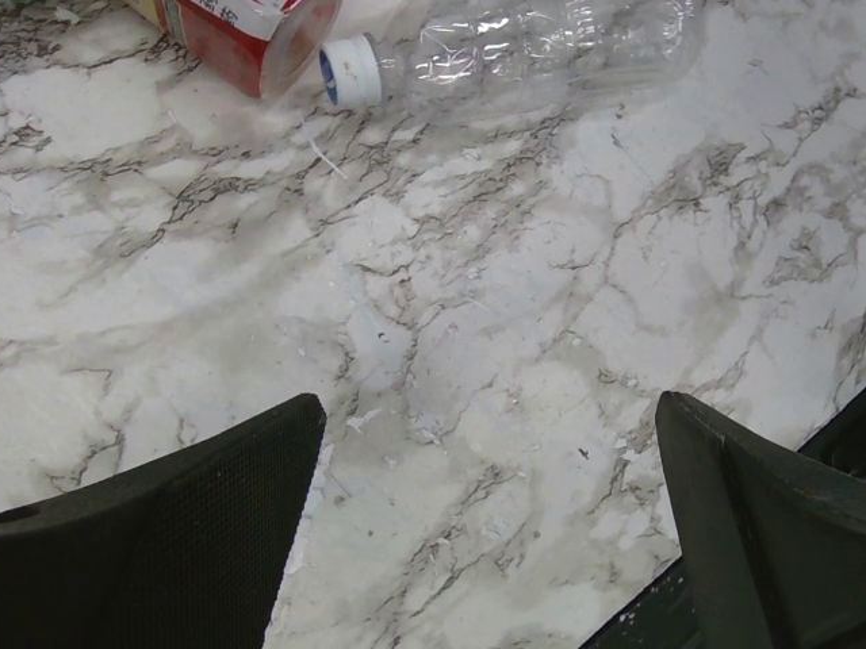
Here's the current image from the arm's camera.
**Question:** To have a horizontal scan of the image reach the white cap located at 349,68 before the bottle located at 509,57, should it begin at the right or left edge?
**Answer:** left

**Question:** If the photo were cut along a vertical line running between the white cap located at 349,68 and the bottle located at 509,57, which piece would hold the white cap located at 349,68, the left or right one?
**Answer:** left

